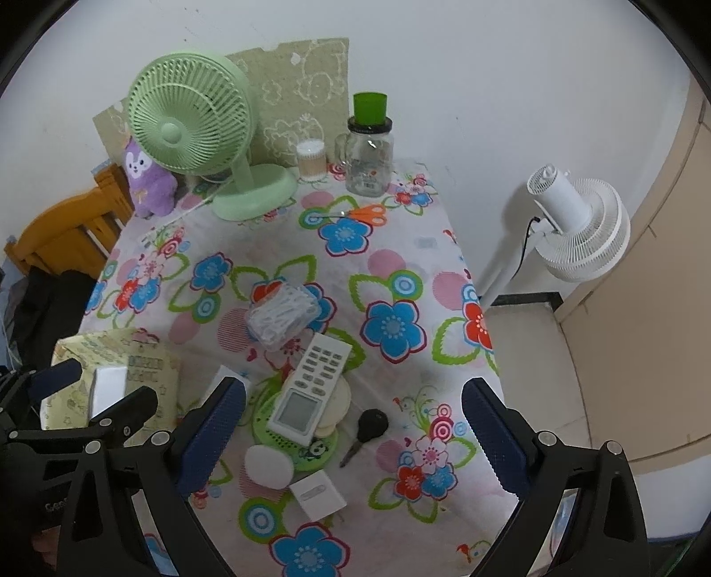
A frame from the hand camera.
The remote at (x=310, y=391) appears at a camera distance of 25.8 centimeters.
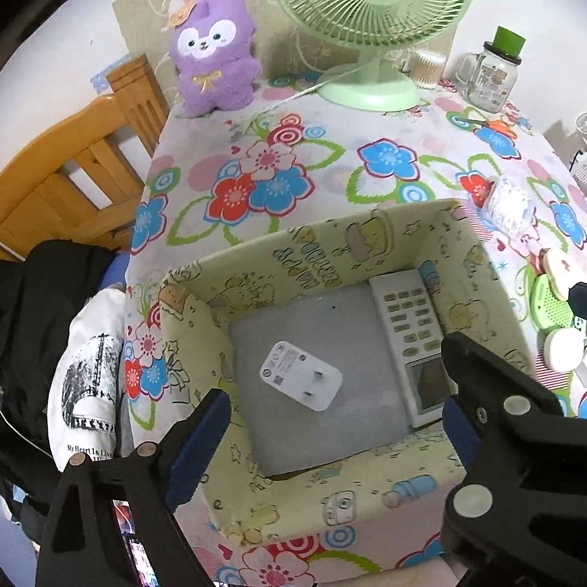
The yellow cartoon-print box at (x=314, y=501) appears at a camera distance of 12.1 centimeters.
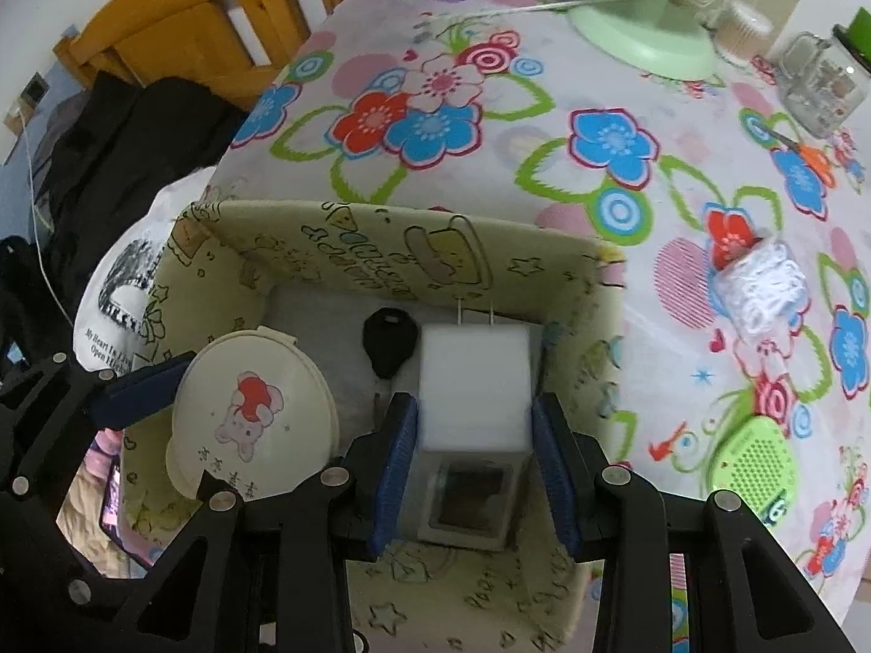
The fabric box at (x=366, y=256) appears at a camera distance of 15.9 centimeters.
